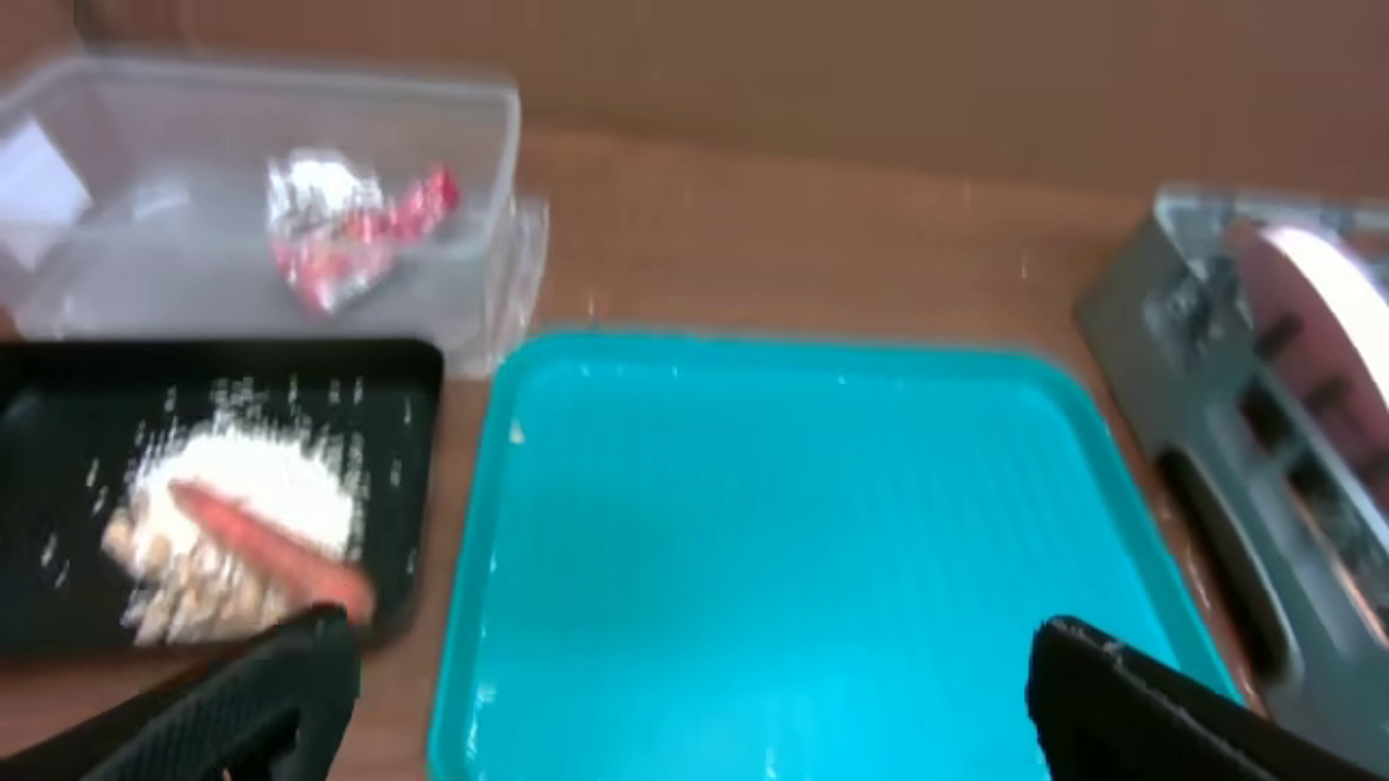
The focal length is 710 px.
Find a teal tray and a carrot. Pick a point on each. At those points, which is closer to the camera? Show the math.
Teal tray: at (793, 523), depth ≈ 42.2 cm
Carrot: at (320, 578), depth ≈ 33.9 cm
Compare the depths: 33.9 < 42.2
Closer to the camera: carrot
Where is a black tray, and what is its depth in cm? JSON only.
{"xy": [94, 393], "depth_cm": 42.5}
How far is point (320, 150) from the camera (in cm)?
53.2
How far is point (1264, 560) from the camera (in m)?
0.396
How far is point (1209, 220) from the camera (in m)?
0.517
